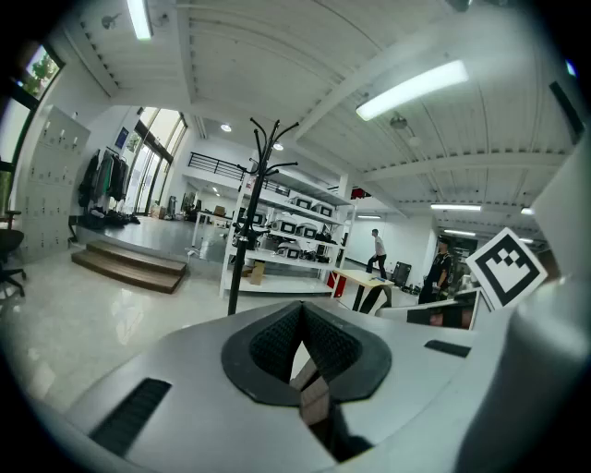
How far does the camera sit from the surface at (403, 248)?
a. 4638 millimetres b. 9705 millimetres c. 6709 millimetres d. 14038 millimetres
a
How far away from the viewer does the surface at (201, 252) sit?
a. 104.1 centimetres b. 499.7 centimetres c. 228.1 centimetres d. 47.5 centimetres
c
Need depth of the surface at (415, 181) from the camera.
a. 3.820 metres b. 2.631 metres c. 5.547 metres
b
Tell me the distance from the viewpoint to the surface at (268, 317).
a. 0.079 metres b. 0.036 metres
a
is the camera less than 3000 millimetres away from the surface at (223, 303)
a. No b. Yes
b
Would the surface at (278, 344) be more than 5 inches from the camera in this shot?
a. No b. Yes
a
